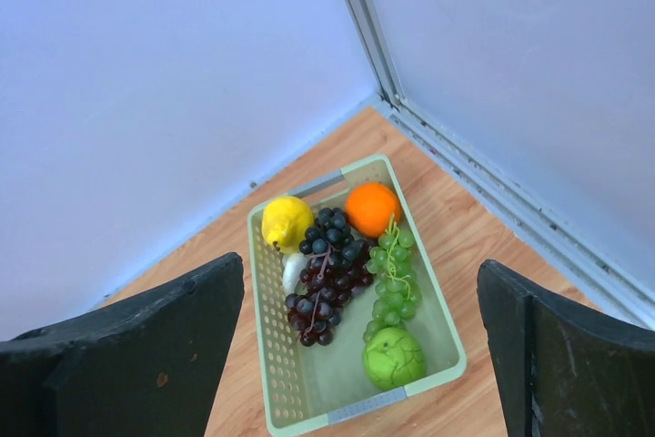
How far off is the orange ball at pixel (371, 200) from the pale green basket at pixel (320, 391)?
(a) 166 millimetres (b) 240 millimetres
b
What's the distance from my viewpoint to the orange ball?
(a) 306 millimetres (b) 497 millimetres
b
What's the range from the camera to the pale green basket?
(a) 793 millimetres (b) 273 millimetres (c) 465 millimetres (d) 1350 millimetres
c
